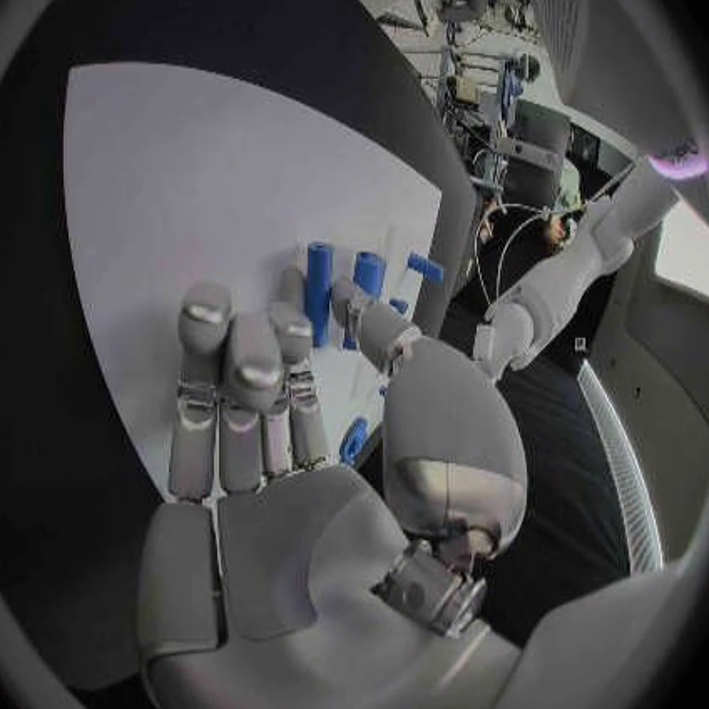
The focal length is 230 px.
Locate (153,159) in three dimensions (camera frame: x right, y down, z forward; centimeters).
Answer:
(-7.5, -5.9, 5.0)

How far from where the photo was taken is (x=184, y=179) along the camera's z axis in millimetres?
63

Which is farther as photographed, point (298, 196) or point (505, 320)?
point (505, 320)

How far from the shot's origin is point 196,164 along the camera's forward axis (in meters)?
0.065

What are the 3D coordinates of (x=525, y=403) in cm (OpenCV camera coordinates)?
(141.0, 33.9, 155.6)

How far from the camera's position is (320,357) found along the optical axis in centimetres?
19.4

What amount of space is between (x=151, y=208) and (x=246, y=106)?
0.185 feet

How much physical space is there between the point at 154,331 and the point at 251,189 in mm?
72

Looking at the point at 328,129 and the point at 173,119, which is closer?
the point at 173,119

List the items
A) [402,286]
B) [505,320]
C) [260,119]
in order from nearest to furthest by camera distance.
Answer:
[260,119]
[402,286]
[505,320]

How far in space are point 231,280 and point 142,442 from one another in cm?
8.8

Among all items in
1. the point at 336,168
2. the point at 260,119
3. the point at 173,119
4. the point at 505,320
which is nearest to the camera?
the point at 173,119

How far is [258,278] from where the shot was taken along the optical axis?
11.4 cm

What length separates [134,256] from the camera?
5.8 cm

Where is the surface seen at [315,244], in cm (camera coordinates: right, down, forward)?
(-2.3, -5.2, 12.6)

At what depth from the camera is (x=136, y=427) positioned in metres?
0.078

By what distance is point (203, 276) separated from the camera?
0.288ft

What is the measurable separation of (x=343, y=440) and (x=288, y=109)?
32.1 centimetres

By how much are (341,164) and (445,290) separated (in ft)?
1.698

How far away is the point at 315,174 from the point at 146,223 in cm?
9.5

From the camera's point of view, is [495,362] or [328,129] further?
[495,362]

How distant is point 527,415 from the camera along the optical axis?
1.470 m

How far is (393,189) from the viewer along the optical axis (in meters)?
0.190
